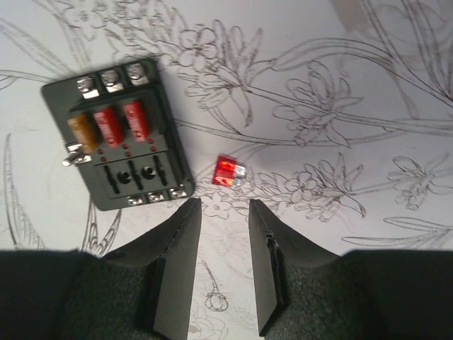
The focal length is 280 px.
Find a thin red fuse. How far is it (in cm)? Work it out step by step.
Position in the image: (106, 118)
Opposite edges: (102, 110), (118, 145)
Apparent size = sqrt((118 - 102)^2 + (145 - 110)^2) = 38 px
Physical size ≈ 1.9 cm
Depth = focal length * physical size / apparent size = 280 * 1.9 / 38 = 14.0 cm
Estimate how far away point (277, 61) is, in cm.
14.6
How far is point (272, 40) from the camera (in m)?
0.14
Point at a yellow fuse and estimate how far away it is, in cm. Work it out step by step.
Position in the image: (83, 131)
Opposite edges: (75, 116), (93, 150)
Apparent size = sqrt((93 - 75)^2 + (150 - 116)^2) = 38 px
Physical size ≈ 1.9 cm
Depth = focal length * physical size / apparent size = 280 * 1.9 / 38 = 14.0 cm
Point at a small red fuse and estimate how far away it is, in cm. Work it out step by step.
Position in the image: (230, 173)
Opposite edges: (215, 168), (245, 176)
Apparent size = sqrt((245 - 215)^2 + (176 - 168)^2) = 31 px
Physical size ≈ 2.0 cm
Depth = focal length * physical size / apparent size = 280 * 2.0 / 31 = 18.1 cm
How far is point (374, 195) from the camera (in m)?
0.17
